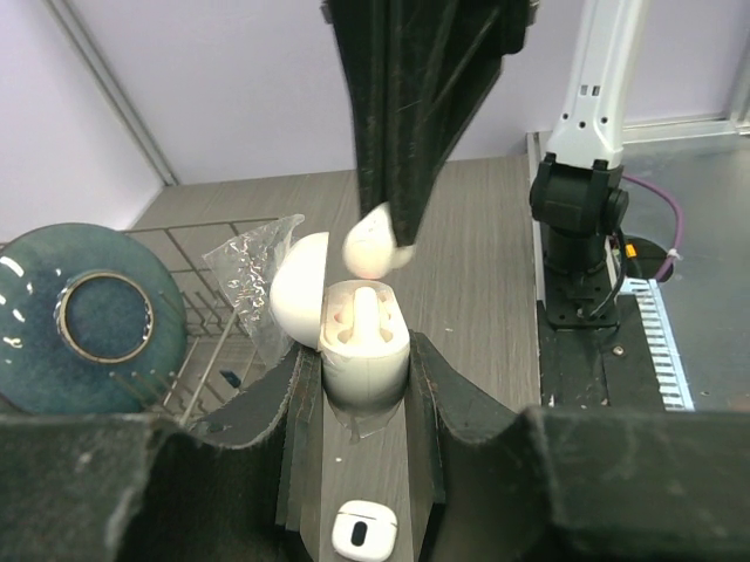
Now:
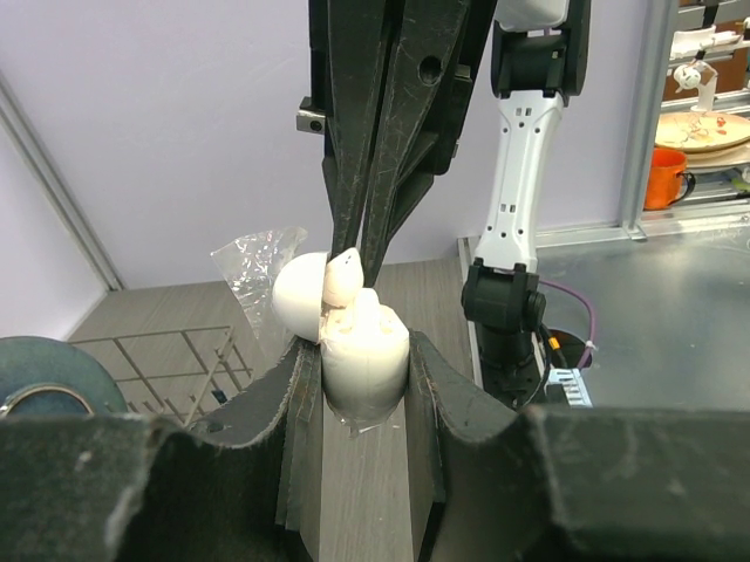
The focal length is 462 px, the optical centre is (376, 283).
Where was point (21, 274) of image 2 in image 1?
[80, 166]
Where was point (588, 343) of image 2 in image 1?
[671, 252]
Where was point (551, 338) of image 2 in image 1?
[627, 245]
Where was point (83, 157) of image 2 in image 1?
[128, 40]
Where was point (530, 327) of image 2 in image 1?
[607, 229]
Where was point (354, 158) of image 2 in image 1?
moved
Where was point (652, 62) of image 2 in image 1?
out of view
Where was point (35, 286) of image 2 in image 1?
[94, 178]
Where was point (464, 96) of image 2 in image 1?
moved
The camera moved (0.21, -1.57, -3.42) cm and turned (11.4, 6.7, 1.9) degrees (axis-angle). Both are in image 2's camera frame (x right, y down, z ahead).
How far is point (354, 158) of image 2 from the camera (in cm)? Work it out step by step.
Match in image 1: it moved, so can't triangulate
Depth by eye ≈ 16.5 cm
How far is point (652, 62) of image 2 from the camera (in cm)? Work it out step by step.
Match in image 1: out of view, so can't triangulate
Depth by eye ≈ 63.8 cm
